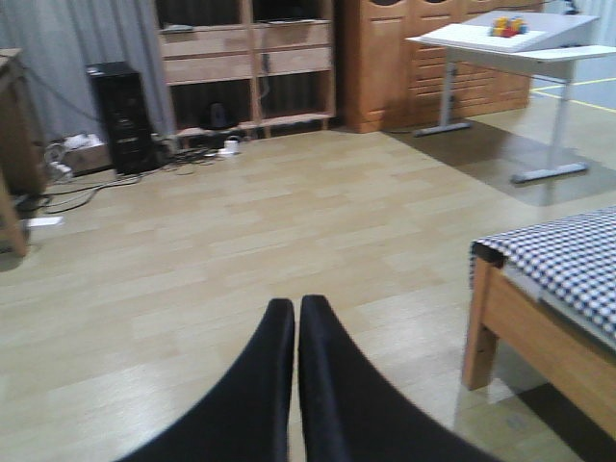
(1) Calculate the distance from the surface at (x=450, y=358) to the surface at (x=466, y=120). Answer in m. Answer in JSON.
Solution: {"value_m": 2.67}
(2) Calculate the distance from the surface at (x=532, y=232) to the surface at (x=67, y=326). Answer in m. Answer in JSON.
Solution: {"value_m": 1.43}
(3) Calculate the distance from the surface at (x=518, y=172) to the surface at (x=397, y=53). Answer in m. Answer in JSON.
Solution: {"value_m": 1.22}
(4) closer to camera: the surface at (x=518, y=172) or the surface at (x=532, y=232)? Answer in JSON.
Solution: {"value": "surface at (x=532, y=232)"}
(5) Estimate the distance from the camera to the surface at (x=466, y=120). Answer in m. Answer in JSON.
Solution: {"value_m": 3.67}
